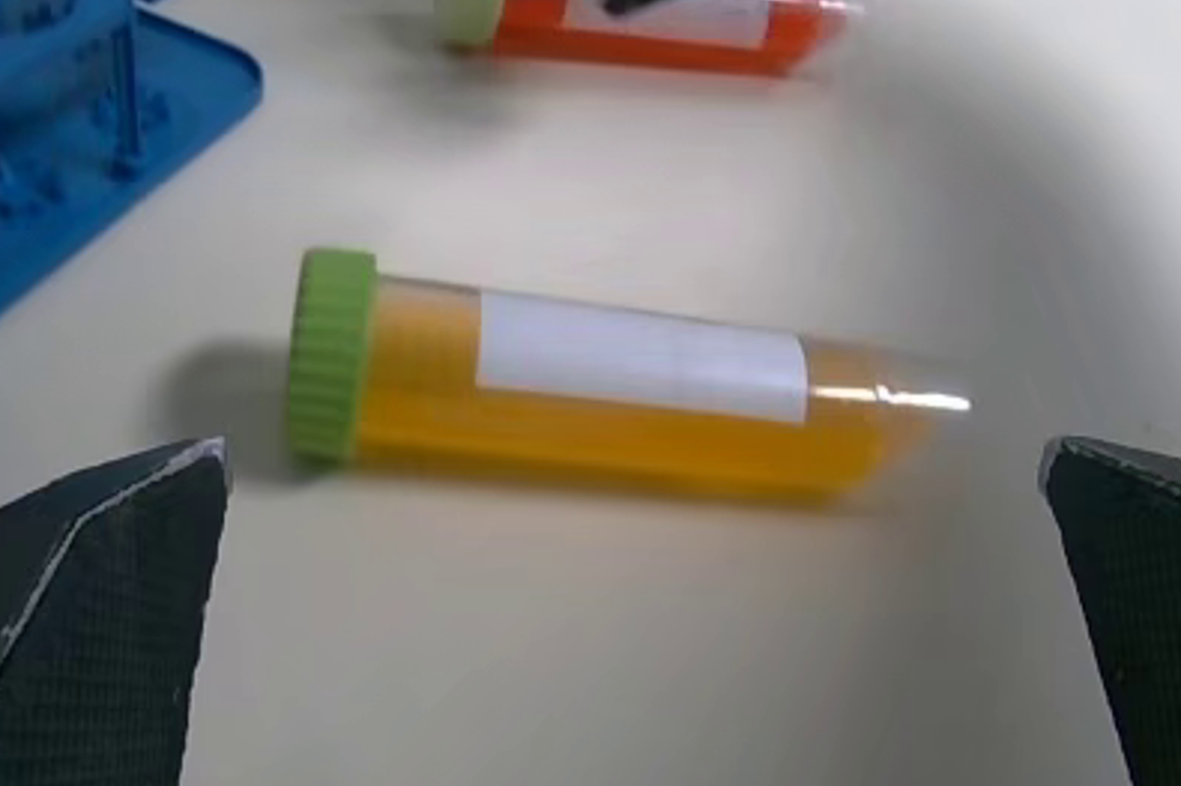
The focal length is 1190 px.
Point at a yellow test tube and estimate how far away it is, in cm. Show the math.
Position in the image: (414, 375)
Endpoints: (290, 351), (938, 423)
Span in the image = √((938 - 290)² + (423 - 351)²) = 652 px
Actual span ≈ 11.1 cm
Distance = focal length · actual span / span in the image = 1190 · 11.1 / 652 = 20.3 cm
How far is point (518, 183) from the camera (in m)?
0.265
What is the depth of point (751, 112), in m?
0.306
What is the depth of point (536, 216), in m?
0.257
